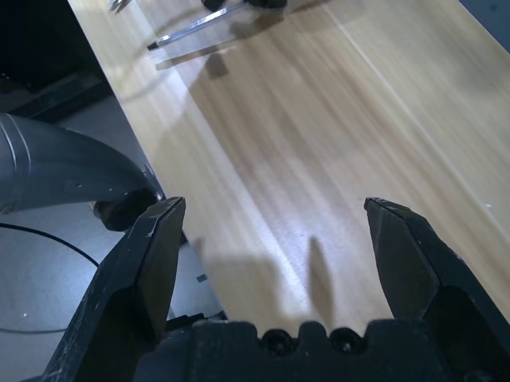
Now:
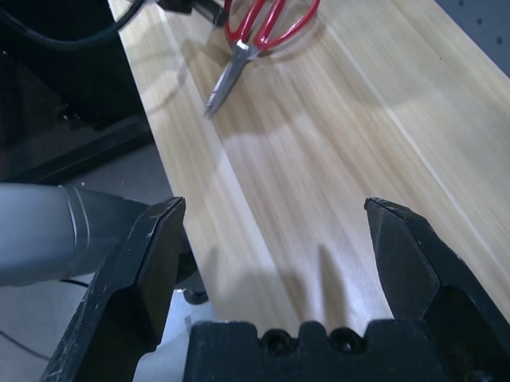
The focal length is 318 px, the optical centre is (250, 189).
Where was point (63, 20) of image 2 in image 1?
out of view
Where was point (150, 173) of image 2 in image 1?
[97, 134]
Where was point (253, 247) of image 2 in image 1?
[198, 135]
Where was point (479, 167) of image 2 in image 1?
[401, 49]
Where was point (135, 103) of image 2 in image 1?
[72, 59]
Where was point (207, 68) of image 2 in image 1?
out of view
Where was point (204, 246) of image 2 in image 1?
[150, 140]
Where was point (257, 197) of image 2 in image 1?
[200, 91]
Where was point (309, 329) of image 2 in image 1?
on the gripper
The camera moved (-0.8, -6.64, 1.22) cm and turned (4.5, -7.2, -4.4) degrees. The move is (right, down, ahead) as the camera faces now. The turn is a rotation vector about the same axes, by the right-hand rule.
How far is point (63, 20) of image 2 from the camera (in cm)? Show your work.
In image 1: out of view, so can't triangulate
Depth by eye ≈ 68.5 cm
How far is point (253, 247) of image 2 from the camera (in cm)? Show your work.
In image 1: (198, 135)
Lens distortion: small
Corrected for the turn = (198, 135) rotated by (-4.5, 7.2, 4.4) degrees = (242, 159)
Shift in y = 159 − 247 = -88 px
Pixels from centre = 159 − 189 = -30 px
Depth = (focal length × move down − pixels from centre × move ahead) ÷ shift = (318 × (-6.64) − (-30) × 1.22) ÷ (-88) = (-2111.52 − (-36.6)) ÷ (-88) = -2074.92 ÷ (-88) = 23.6 cm
